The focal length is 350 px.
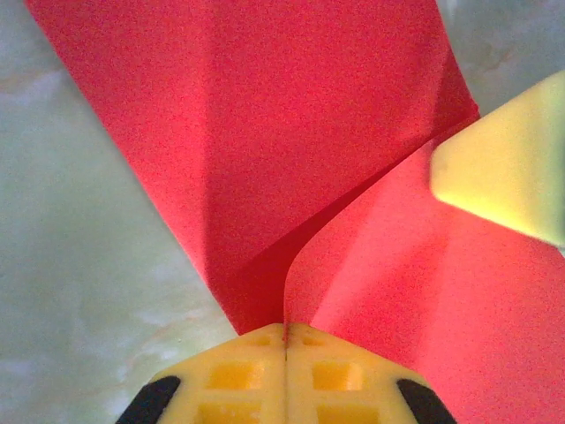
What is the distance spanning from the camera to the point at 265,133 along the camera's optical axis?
0.299ft

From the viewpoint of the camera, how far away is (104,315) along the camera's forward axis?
0.084 meters

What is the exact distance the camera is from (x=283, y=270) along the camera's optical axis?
93 millimetres

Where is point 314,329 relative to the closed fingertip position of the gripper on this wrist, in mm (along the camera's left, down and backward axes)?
(-7, -1, 10)

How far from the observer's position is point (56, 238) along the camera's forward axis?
0.081 metres

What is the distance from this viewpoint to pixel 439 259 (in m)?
0.104

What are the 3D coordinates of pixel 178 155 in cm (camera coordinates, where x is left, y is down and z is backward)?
(2.6, -1.4, -8.6)

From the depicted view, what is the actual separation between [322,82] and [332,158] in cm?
2.1

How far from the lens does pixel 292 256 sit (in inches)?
3.69

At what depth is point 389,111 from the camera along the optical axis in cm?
10.0

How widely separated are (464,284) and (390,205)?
0.117ft

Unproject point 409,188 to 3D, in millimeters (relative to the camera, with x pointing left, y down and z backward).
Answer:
(-37, -7, -101)

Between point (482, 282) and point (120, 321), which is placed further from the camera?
point (482, 282)

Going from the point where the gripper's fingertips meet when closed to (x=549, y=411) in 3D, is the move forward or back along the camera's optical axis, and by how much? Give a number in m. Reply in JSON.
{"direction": "forward", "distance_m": 0.022}

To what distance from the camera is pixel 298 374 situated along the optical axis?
65 mm

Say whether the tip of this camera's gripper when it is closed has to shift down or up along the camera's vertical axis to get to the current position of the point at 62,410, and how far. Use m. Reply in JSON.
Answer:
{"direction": "down", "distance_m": 0.018}

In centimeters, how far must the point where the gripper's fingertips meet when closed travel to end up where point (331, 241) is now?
2.5

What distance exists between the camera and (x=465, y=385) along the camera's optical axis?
0.356 ft

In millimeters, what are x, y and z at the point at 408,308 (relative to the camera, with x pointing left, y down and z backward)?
(-37, 29, -102)

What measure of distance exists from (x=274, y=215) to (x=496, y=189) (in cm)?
5.4

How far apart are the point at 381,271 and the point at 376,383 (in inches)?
1.63

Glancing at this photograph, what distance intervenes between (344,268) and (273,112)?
0.047 meters

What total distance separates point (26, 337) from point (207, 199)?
5.2cm

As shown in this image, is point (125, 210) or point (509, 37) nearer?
point (125, 210)
